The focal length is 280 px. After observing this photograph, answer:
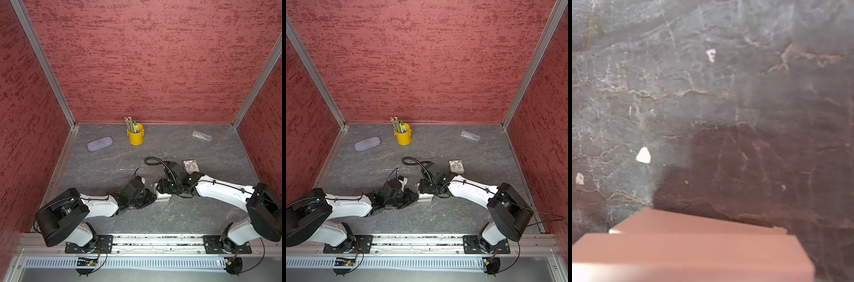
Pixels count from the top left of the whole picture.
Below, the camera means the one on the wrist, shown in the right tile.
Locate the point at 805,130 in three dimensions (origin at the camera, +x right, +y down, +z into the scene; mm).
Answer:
(39, -3, 128)

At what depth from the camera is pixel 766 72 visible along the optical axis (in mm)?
132

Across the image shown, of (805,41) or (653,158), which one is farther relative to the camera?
(653,158)

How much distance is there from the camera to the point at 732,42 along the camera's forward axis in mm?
136

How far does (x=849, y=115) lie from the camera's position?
0.123 m

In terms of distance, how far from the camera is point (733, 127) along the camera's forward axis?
0.137 metres

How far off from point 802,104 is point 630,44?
0.300 feet

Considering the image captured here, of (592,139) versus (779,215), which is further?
(592,139)

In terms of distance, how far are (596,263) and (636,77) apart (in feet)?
0.326

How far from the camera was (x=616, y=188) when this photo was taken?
0.513 feet

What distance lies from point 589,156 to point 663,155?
0.050 m

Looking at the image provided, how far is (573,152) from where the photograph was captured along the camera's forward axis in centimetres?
16.4

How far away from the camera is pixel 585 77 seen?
0.525ft

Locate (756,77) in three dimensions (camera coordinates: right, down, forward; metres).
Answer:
(0.018, -0.026, 0.133)

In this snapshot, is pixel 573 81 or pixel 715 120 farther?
pixel 573 81

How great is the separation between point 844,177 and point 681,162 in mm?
74

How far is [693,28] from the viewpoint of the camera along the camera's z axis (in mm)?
141
